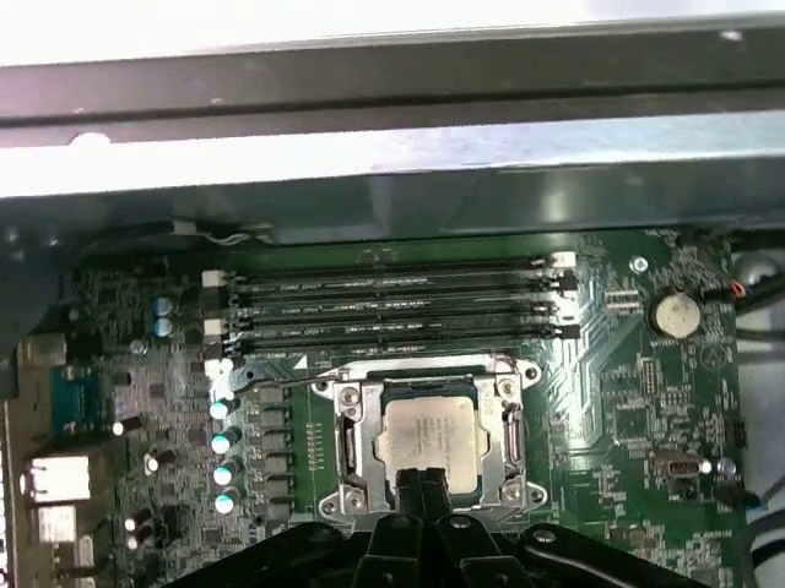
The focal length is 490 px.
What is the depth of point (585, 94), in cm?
7.0
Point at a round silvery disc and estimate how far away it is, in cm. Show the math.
Pixel: (673, 314)
Opposite edges: (662, 300), (694, 332)
Span in pixels = √((694 - 662)² + (332 - 300)²) = 45 px
Actual span ≈ 2.0 cm
Distance = focal length × actual span / span in pixels = 490 × 2.0 / 45 = 21.8 cm
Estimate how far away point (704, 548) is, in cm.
22.2
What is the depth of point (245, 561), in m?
0.094
